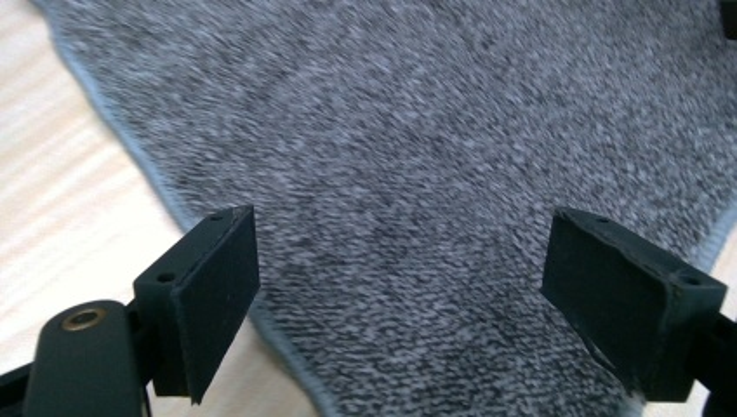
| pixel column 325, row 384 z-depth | 10.3cm |
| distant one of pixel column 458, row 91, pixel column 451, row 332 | Pixel column 458, row 91 |
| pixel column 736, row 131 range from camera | 15.4cm |
